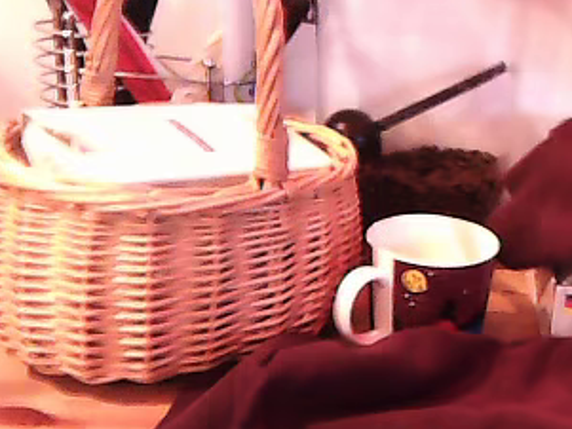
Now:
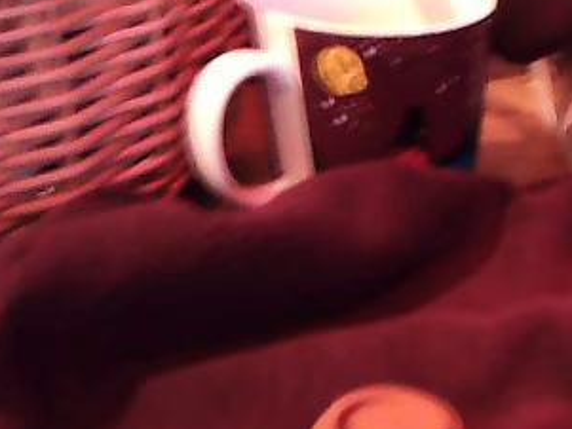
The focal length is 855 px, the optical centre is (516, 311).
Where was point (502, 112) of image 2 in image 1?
[505, 292]
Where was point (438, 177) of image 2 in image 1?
[460, 336]
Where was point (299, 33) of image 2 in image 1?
[396, 262]
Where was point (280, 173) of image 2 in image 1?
[375, 327]
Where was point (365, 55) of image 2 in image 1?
[428, 275]
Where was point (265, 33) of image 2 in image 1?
[376, 257]
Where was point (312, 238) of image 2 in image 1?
[392, 365]
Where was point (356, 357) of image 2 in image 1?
[408, 425]
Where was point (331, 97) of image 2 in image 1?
[407, 293]
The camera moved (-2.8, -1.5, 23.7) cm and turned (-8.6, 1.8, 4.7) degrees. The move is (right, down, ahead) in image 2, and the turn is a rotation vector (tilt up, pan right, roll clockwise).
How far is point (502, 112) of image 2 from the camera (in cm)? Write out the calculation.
In image 1: (505, 292)
Lens distortion: small
Corrected for the turn = (505, 292) rotated by (8.6, -1.8, -4.7) degrees = (471, 164)
Parallax in y = 164 - 112 = 52 px
Pixels from centre = 164 - 311 = -147 px
Depth = (focal length · move down - pixels from centre · move ahead) / parallax = (855 · (-1.5) - (-147) · 23.7) / 52 = (-1282.5 - (-3483.9)) / 52 = 2201.4 / 52 = 42.3 cm
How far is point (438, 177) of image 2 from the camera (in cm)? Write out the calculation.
In image 1: (460, 336)
Lens distortion: small
Corrected for the turn = (460, 336) rotated by (8.6, -1.8, -4.7) degrees = (429, 213)
Parallax in y = 213 - 177 = 36 px
Pixels from centre = 213 - 311 = -98 px
Depth = (focal length · move down - pixels from centre · move ahead) / parallax = (855 · (-1.5) - (-98) · 23.7) / 36 = (-1282.5 - (-2322.6)) / 36 = 1040.1 / 36 = 28.9 cm
